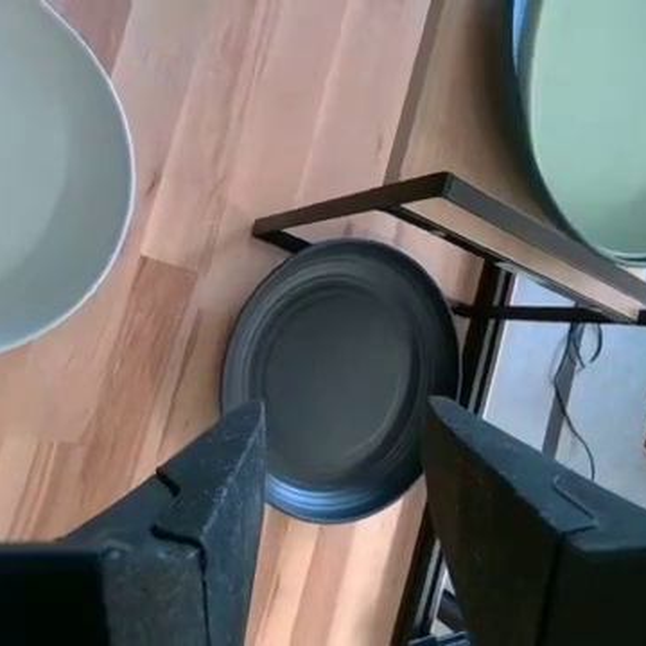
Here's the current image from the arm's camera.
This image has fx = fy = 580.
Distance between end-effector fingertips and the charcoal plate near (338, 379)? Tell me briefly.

About 314 mm straight-line.

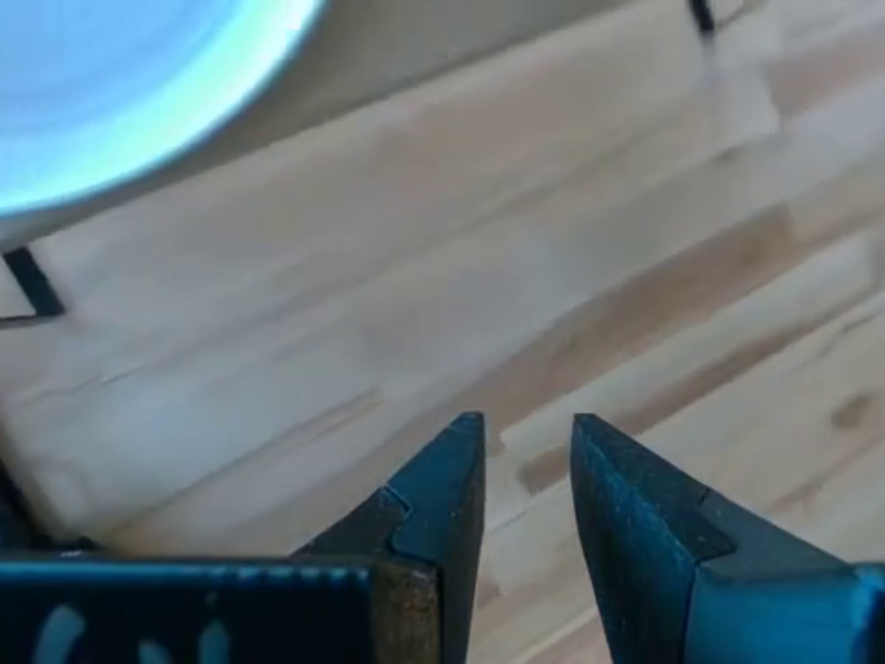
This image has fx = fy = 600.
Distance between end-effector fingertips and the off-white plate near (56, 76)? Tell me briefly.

About 154 mm straight-line.

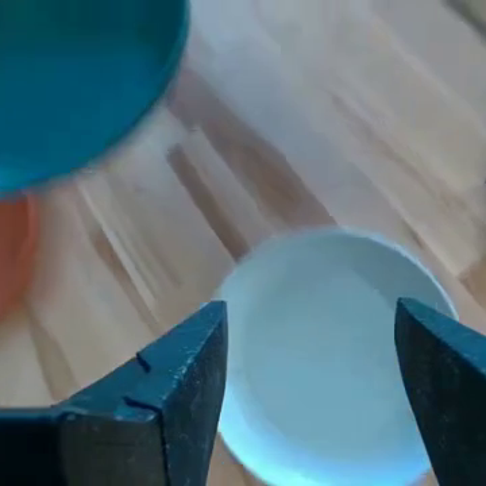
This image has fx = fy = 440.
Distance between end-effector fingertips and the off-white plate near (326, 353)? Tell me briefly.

About 248 mm straight-line.

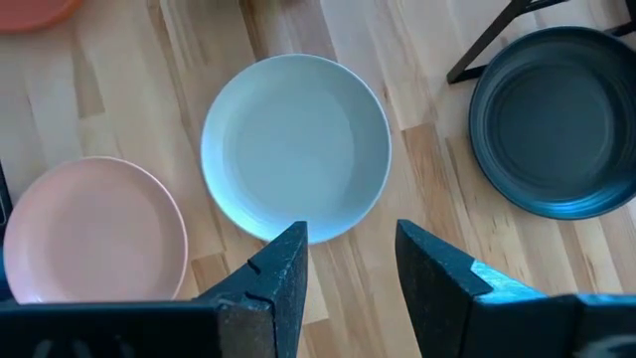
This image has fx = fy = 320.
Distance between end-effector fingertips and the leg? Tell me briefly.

About 238 mm straight-line.

